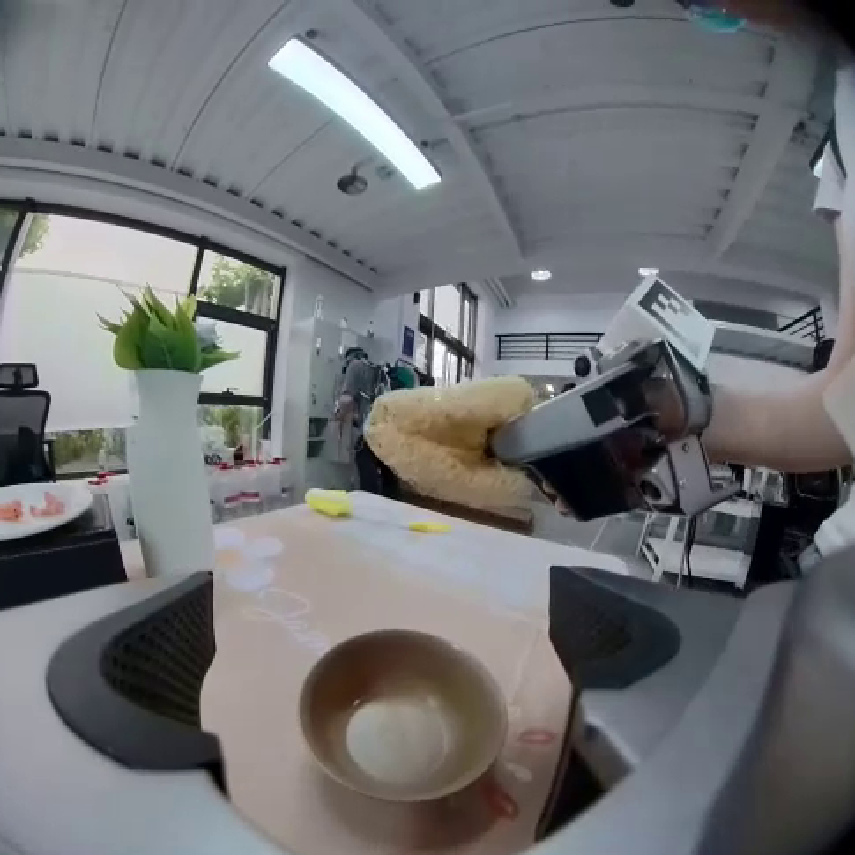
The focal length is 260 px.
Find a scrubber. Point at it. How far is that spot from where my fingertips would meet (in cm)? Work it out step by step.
Where the fingertips would meet: at (408, 566), depth ≈ 11.0 cm
Scrubber: at (443, 439), depth ≈ 14.0 cm
Ahead = object depth - fingertip depth = 14.0 - 11.0 = 3.0 cm
Right of the fingertips ≈ 2.0 cm
Down from the fingertips ≈ -5.6 cm
Distance = sqrt(ahead^2 + right^2 + down^2) = sqrt(3.0^2 + 2.0^2 + (-5.6)^2) = 6.7 cm
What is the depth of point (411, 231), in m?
2.35
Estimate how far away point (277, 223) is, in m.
2.06
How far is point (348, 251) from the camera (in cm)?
277.9
